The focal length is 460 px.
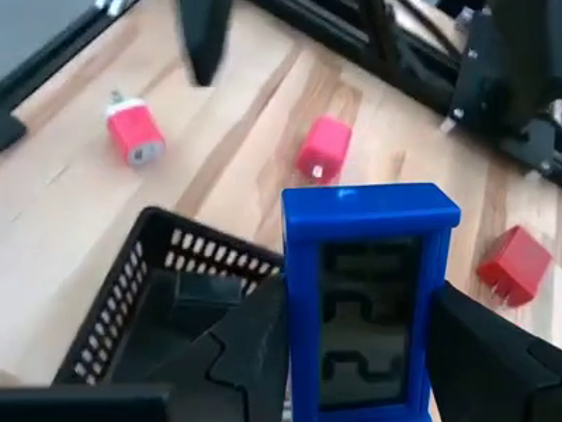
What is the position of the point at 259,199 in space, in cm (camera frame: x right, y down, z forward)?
(-1.6, -0.9, 35.1)

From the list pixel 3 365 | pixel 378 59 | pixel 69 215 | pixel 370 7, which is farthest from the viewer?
pixel 378 59

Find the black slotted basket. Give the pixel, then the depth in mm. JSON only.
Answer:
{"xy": [152, 294], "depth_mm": 287}

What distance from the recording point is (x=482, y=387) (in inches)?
2.72

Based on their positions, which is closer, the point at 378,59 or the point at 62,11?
the point at 378,59

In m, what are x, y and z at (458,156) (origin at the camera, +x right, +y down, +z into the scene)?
(0.178, -0.054, 0.446)

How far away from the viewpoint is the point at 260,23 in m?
0.449

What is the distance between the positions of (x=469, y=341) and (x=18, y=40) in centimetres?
164.9

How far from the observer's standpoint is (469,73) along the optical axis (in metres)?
0.475

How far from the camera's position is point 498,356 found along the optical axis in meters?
0.065

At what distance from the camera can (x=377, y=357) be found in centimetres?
9.8

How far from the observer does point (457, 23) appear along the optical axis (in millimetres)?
554

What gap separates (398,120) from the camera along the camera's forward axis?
0.444 meters

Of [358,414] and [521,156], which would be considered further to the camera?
[521,156]

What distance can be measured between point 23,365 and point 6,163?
0.130 metres

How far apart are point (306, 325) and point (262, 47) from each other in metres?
0.385

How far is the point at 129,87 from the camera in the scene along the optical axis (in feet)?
1.196

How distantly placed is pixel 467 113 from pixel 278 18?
210mm
